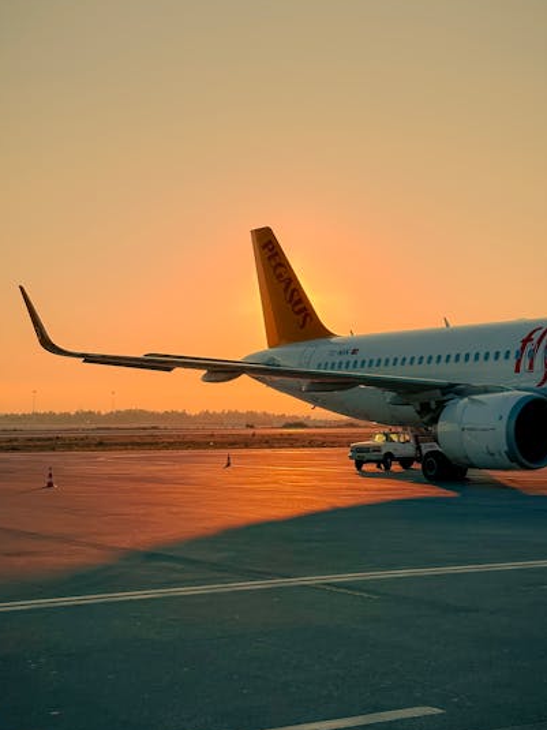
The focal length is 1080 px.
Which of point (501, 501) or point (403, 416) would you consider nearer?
point (501, 501)

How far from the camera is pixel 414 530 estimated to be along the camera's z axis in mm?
16695

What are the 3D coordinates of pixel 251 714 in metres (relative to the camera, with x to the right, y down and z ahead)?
(-0.13, 2.07, 6.48)

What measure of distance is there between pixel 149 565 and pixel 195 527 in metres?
4.13

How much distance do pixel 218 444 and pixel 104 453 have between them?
14.1 meters

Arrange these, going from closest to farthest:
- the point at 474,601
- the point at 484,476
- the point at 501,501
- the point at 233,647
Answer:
the point at 233,647
the point at 474,601
the point at 501,501
the point at 484,476

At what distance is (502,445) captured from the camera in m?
23.8

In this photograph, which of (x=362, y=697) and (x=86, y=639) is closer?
(x=362, y=697)

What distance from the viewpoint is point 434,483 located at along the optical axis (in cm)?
2724

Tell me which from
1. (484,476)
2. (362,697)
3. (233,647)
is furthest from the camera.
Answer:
(484,476)

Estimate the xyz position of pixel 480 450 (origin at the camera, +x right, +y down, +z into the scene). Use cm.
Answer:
(466, 193, 2428)

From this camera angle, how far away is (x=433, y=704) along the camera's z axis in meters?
6.65

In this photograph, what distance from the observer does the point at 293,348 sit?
39402mm

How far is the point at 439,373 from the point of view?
103 feet

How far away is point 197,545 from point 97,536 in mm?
1779

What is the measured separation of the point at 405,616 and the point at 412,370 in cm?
2342

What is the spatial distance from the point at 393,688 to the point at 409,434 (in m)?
26.8

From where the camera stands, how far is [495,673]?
24.6ft

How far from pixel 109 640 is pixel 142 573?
3484 mm

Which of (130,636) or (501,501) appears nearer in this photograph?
(130,636)

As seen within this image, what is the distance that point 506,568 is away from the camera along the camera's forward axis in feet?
41.4

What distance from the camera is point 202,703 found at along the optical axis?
265 inches

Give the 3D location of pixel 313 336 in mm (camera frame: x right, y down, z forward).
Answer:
(1449, -1047, 39505)
